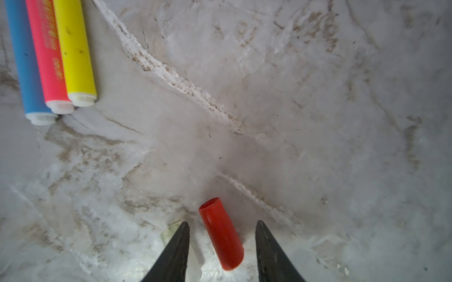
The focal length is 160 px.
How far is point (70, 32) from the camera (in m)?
0.108
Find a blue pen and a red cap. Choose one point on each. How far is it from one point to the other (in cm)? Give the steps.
Blue pen: at (40, 115), depth ≈ 10.9 cm
Red cap: at (228, 246), depth ≈ 9.8 cm
Offset in the image plane ≈ 15.1 cm
Depth offset = 10.9 − 9.8 = 1.1 cm
Distance = √(offset in the image plane² + depth offset²) = √(15.1² + 1.1²) = 15.1 cm
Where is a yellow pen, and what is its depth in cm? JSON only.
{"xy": [77, 68], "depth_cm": 10.7}
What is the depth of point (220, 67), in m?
0.115
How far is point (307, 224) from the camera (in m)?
0.109
